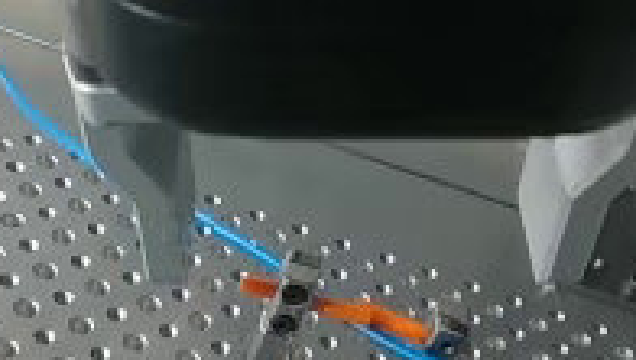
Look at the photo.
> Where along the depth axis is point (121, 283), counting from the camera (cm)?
36.6
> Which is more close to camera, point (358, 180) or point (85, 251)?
point (85, 251)
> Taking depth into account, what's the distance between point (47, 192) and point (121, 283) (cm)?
5.4
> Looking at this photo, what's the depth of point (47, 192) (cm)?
39.0
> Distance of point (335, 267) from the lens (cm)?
41.1
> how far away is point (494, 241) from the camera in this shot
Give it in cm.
46.1
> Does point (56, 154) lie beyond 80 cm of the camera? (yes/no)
No
